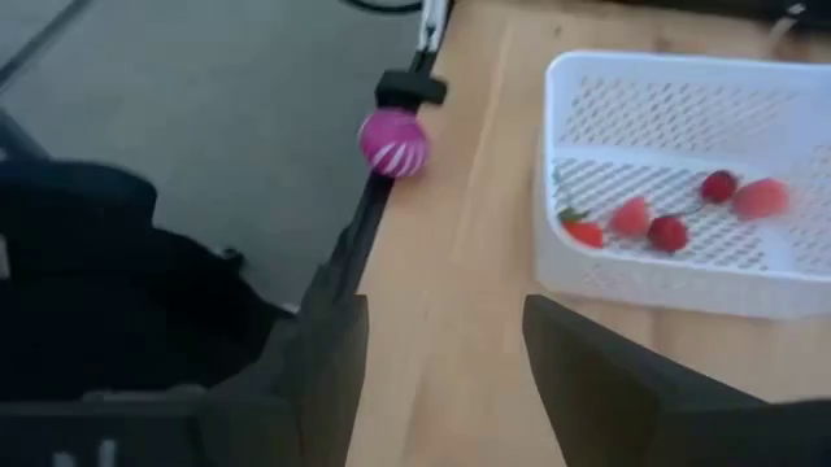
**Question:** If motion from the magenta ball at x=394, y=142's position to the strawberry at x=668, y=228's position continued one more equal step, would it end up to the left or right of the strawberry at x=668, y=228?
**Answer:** Right

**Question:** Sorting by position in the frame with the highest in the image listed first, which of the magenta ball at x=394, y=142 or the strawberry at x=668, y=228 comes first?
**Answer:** The magenta ball

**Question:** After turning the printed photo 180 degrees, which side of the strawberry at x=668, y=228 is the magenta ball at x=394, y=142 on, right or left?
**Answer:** Right

